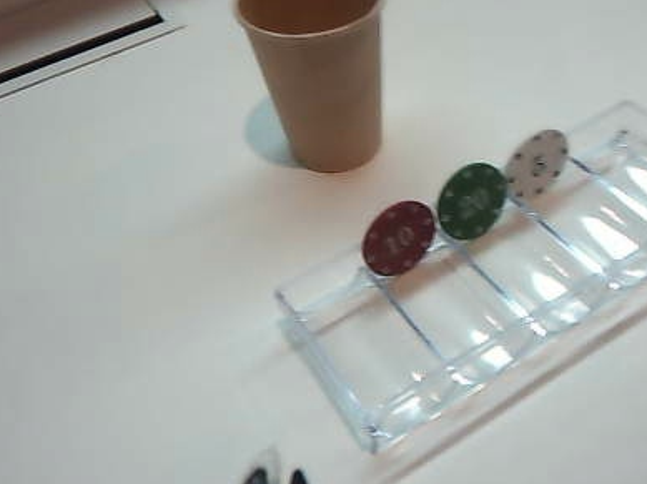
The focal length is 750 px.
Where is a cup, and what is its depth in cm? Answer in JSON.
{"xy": [320, 62], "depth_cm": 34.4}
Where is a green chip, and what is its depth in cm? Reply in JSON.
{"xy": [471, 202], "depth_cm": 34.6}
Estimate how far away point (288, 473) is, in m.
0.29
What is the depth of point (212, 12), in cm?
53.8
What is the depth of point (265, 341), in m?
0.33
